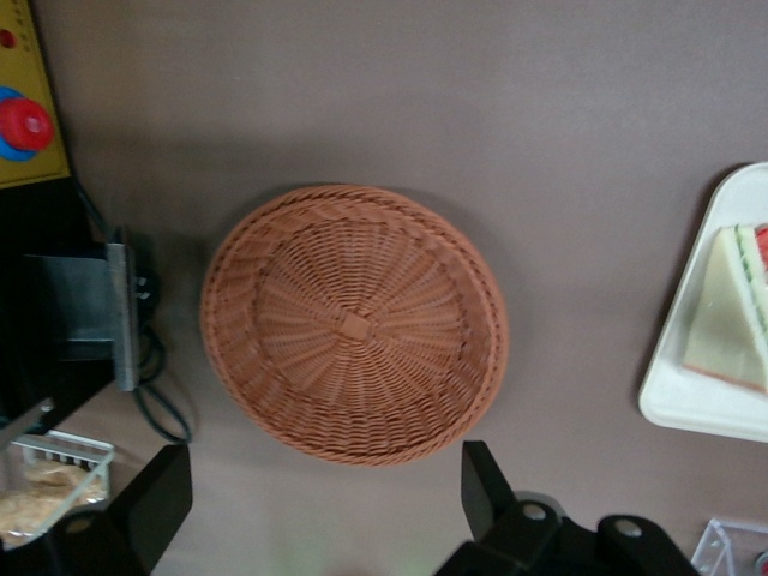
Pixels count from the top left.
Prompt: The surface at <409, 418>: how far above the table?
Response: 2.9 cm

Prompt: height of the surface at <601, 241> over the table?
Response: 0.0 cm

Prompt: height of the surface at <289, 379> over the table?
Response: 1.6 cm

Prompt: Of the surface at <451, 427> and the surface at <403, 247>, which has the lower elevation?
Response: the surface at <403, 247>

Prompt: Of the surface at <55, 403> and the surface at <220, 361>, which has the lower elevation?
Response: the surface at <220, 361>

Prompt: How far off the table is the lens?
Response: 43.5 cm

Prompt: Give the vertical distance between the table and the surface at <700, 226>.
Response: 0.0 cm

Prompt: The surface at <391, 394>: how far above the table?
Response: 1.5 cm

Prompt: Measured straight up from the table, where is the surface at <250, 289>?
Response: 2.0 cm

